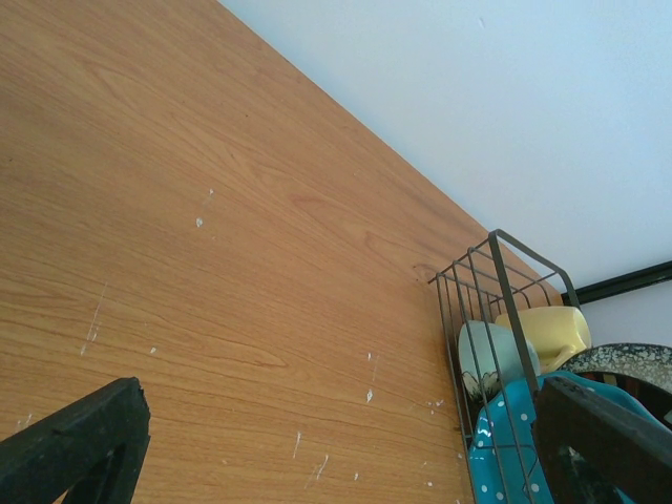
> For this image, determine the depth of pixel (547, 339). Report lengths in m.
0.532m
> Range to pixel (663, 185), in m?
0.675m
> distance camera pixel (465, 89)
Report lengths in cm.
54.4cm
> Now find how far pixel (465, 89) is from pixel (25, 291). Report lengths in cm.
52.9cm
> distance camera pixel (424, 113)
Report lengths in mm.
579mm
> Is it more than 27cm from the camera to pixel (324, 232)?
Yes
